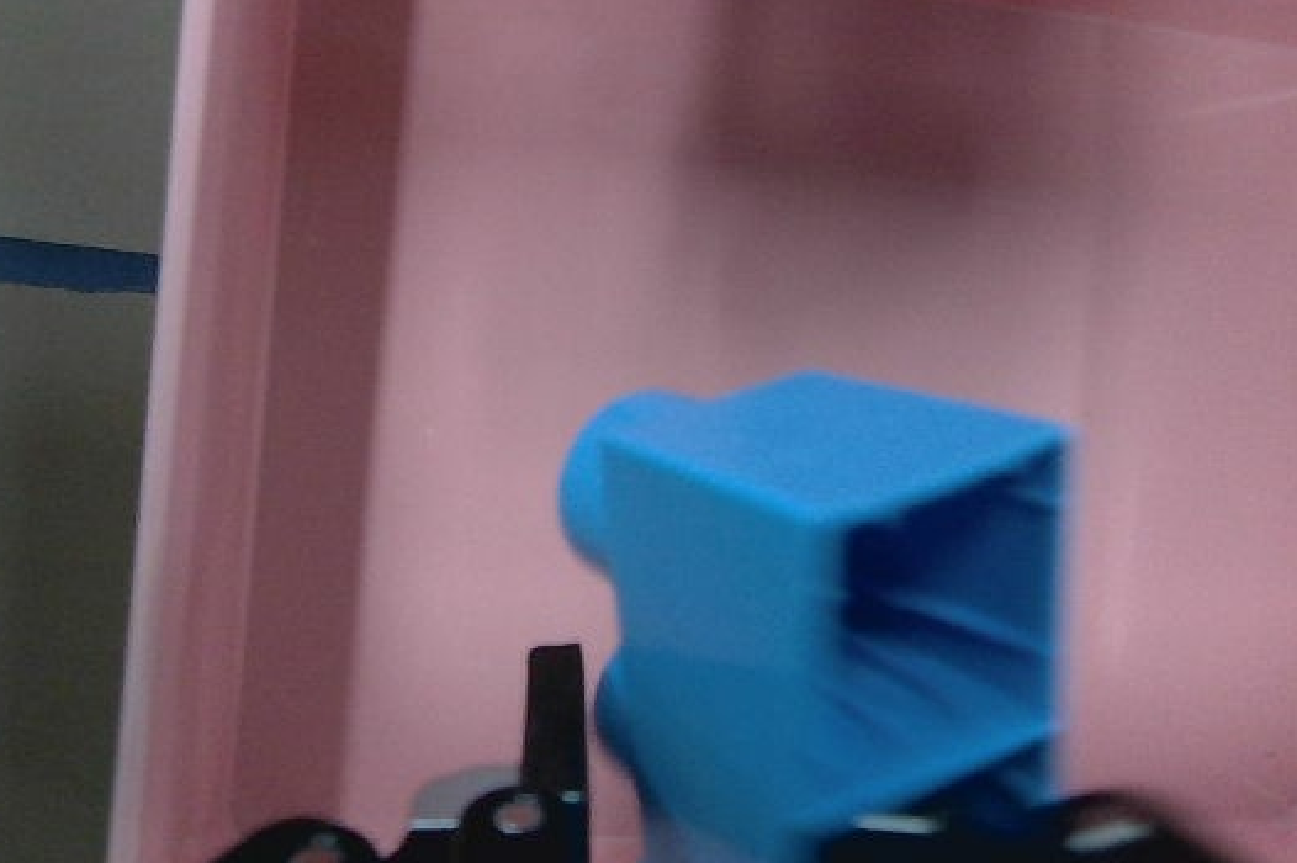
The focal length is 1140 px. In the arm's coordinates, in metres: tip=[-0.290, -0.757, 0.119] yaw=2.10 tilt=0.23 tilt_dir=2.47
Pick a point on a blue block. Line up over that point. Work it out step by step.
Blue block: at (822, 548)
Spot straight below the gripper: (652, 705)
Error right in the image ≈ 0.005 m
Error up in the image ≈ 0.033 m
Image right, in the arm's axes = (cos(yaw), sin(yaw)) = (cos(2.10), sin(2.10)) = (-0.505, 0.863)
Image up, in the arm's axes = (-sin(yaw), cos(yaw)) = (-0.863, -0.505)
Move = error right × image right + error up × image up = 0.005 × (-0.505, 0.863) + 0.033 × (-0.863, -0.505) = (-0.031, -0.012) m
New position = tip + move = (-0.290, -0.757) + (-0.031, -0.012) = (-0.321, -0.769) m
Distance to move = √((-0.031)² + (-0.012)²) = 0.033 m
Already lined up (within 0.02 m)? 0.033 ≥ 0.02, so no
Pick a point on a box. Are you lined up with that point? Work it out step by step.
Box: at (637, 50)
Spot straight below the gripper: (652, 705)
Error right in the image ≈ 0.032 m
Error up in the image ≈ 0.114 m
Image right, in the arm's axes = (cos(yaw), sin(yaw)) = (cos(2.10), sin(2.10)) = (-0.505, 0.863)
Image up, in the arm's axes = (-sin(yaw), cos(yaw)) = (-0.863, -0.505)
Move = error right × image right + error up × image up = 0.032 × (-0.505, 0.863) + 0.114 × (-0.863, -0.505) = (-0.115, -0.030) m
New position = tip + move = (-0.290, -0.757) + (-0.115, -0.030) = (-0.405, -0.787) m
Distance to move = √((-0.115)² + (-0.030)²) = 0.119 m
Lined up (within 0.02 m)? 0.119 ≥ 0.02, so no
